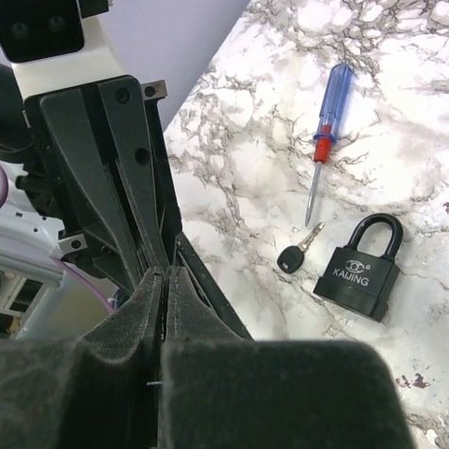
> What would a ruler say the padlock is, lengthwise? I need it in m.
0.088
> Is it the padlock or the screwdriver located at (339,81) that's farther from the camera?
screwdriver
